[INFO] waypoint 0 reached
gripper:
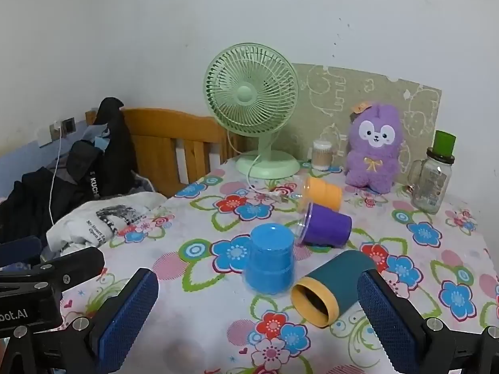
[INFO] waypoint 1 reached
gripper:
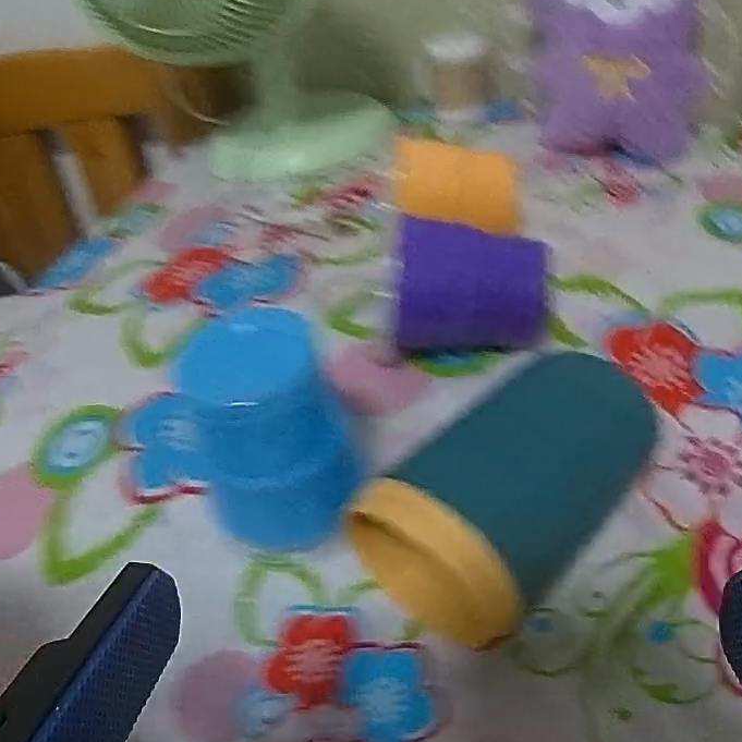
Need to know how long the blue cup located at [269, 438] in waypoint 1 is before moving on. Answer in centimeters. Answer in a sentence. The real-world length of the blue cup located at [269, 438] in waypoint 1 comes to approximately 9.1 centimetres.
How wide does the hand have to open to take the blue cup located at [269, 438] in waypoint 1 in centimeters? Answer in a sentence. For the blue cup located at [269, 438] in waypoint 1, the width is 5.7 centimetres.
